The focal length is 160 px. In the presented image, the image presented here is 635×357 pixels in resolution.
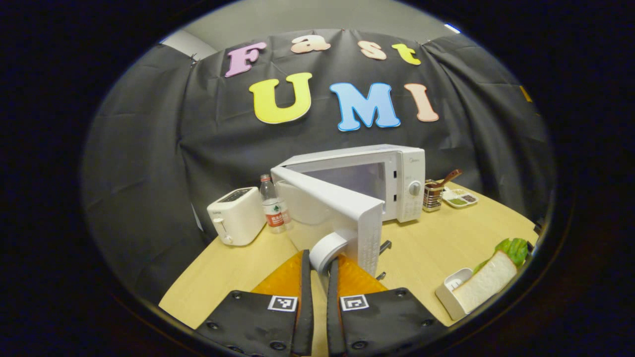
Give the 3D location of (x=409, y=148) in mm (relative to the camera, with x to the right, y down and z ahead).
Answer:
(270, -109, 403)

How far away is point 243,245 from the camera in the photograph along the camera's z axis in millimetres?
473

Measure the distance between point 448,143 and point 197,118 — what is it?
5.220 feet

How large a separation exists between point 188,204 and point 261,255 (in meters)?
0.626

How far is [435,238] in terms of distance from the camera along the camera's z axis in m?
0.341

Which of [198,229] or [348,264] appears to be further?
[198,229]

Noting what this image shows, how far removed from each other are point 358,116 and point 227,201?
75.2cm

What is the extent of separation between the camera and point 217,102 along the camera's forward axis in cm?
67.9

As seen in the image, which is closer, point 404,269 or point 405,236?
point 404,269

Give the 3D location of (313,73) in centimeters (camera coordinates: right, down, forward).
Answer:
(-2.5, -68.4, 69.2)

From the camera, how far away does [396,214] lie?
1.536 ft

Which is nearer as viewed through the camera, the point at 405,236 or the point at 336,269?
the point at 336,269

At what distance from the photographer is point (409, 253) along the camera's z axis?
0.324 metres

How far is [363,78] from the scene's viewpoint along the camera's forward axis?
2.293 feet

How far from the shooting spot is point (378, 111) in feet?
2.435

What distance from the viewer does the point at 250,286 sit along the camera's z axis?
28.0 cm

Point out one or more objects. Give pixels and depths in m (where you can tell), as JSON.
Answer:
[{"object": "microwave door", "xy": [342, 210], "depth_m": 0.131}, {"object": "spoon", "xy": [453, 175], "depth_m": 0.385}, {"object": "small condiment dish", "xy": [460, 198]}, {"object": "small white tray", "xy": [449, 293]}, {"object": "white round handle", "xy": [328, 250], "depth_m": 0.126}]

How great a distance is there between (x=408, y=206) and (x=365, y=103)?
2.102 feet
